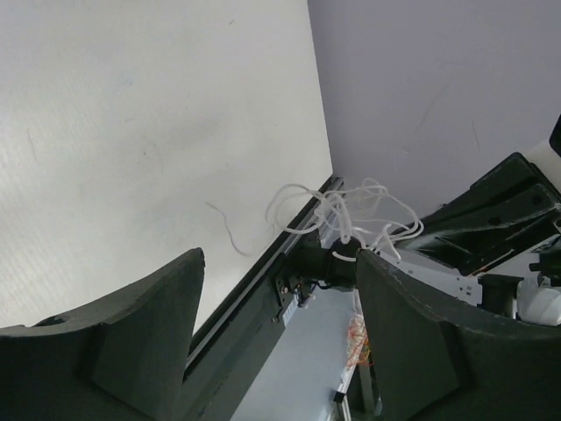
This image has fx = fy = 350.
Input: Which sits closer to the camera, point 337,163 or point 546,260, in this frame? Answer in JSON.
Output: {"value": "point 546,260"}
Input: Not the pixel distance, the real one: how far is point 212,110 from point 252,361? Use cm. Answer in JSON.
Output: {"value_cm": 39.0}
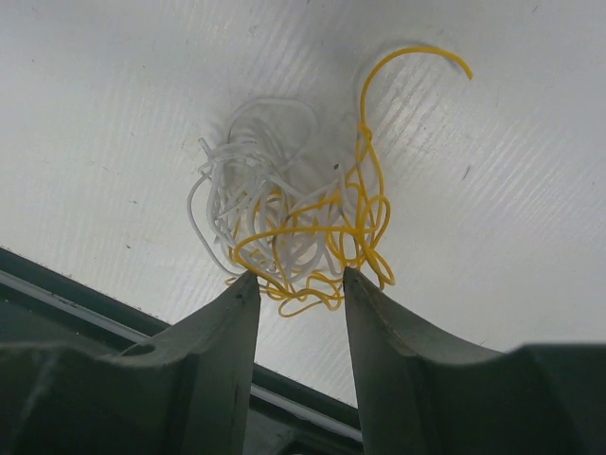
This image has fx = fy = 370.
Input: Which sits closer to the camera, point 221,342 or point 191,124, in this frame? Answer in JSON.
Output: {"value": "point 221,342"}
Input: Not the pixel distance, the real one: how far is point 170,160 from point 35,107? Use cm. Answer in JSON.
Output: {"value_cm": 6.7}
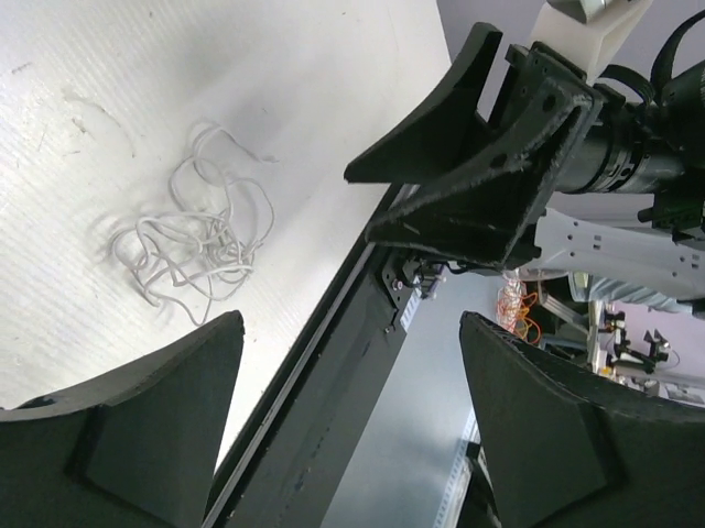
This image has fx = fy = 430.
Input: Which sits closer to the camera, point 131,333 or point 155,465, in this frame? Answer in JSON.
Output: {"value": "point 155,465"}
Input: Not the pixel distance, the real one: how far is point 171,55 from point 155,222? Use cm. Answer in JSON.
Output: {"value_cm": 10.7}
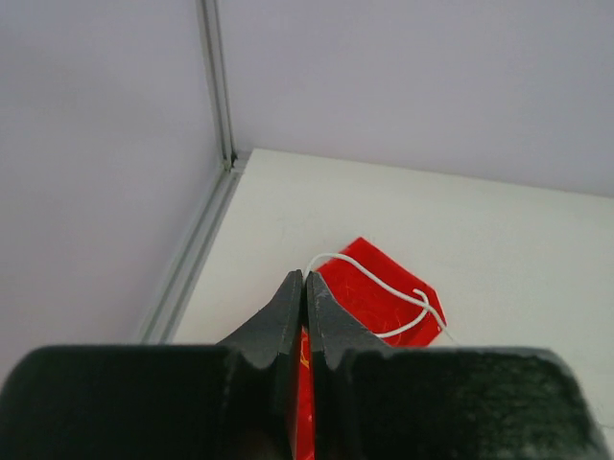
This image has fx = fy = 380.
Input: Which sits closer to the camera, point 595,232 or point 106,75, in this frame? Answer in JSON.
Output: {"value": "point 106,75"}
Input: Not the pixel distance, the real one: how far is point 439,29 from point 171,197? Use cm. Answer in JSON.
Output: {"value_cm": 53.6}
